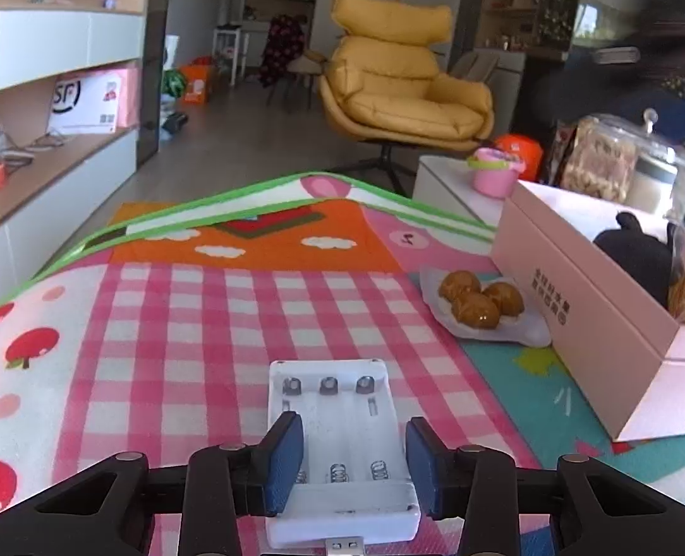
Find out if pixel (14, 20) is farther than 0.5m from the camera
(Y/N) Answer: Y
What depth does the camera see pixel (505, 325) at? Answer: about 0.270m
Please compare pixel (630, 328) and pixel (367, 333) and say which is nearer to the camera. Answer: pixel (630, 328)
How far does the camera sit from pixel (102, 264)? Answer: about 0.262m
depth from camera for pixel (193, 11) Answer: about 3.695m
